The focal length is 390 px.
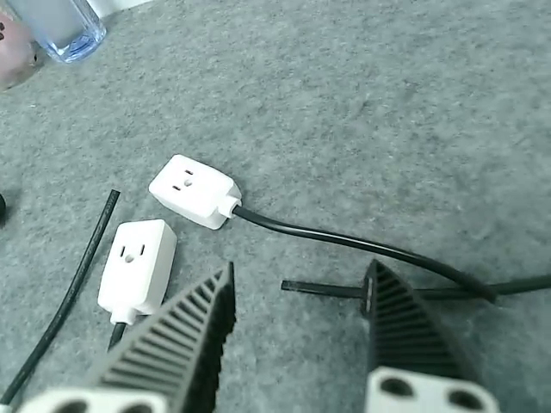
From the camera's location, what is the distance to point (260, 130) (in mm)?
262

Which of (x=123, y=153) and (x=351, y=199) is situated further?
(x=123, y=153)

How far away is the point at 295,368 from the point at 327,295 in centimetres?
3.7

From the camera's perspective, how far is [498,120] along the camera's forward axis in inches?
8.56

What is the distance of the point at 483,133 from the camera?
0.708ft

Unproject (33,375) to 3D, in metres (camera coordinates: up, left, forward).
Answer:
(-0.092, 0.133, 0.213)

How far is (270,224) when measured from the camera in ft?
0.707

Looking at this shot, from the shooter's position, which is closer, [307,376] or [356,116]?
[307,376]

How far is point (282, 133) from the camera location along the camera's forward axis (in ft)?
0.838

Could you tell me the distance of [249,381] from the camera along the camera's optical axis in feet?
0.596

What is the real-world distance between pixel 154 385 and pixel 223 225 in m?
0.154

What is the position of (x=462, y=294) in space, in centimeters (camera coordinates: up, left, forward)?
(-3.8, -8.4, 17.4)

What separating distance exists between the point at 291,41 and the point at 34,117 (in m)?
0.233

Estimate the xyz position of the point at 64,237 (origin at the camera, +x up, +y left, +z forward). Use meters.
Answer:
(-0.019, 0.140, 0.260)

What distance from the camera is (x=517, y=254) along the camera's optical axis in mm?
179

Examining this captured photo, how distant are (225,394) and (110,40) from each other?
34.1 cm

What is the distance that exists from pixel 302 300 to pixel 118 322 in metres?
0.095

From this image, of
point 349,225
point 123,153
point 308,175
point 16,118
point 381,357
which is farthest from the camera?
point 16,118

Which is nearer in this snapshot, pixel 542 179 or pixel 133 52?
pixel 542 179

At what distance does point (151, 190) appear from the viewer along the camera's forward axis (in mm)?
233

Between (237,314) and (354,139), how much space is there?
0.407 ft

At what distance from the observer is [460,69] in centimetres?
24.3

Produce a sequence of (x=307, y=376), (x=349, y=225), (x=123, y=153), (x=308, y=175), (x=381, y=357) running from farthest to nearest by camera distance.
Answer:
(x=123, y=153)
(x=308, y=175)
(x=349, y=225)
(x=307, y=376)
(x=381, y=357)
